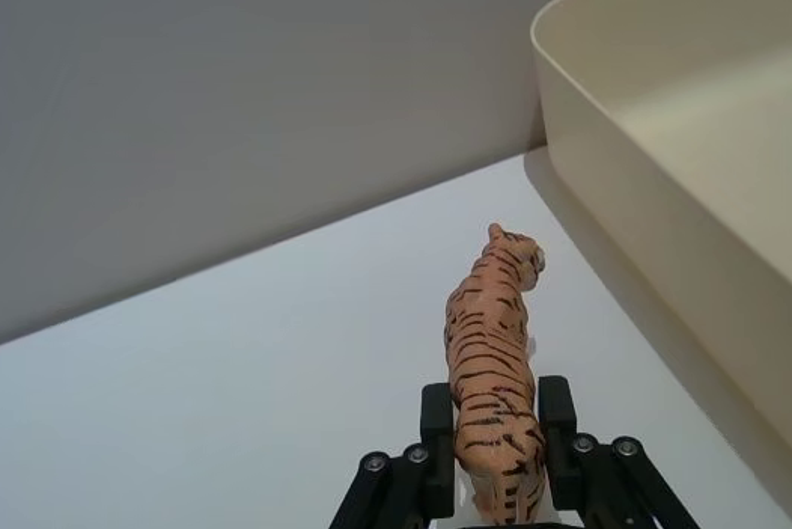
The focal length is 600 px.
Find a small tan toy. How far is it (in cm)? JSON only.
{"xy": [500, 446], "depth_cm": 15.2}
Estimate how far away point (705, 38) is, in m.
0.328
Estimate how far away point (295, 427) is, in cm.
22.9
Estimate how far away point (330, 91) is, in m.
0.277
